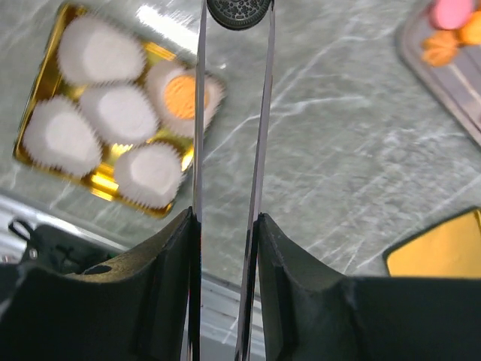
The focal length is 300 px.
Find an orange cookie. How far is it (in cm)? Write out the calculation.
Pixel: (440, 47)
Endpoints: (440, 30), (440, 65)
Apparent size = 65 - 30 = 35 px
Actual size ≈ 4.1 cm
Distance from the camera = focal length * actual size / apparent size = 300 * 4.1 / 35 = 35.1 cm
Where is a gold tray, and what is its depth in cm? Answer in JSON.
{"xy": [49, 84], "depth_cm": 29.6}
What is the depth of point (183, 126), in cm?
34.8
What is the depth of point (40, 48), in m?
0.32
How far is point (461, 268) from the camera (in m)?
0.47
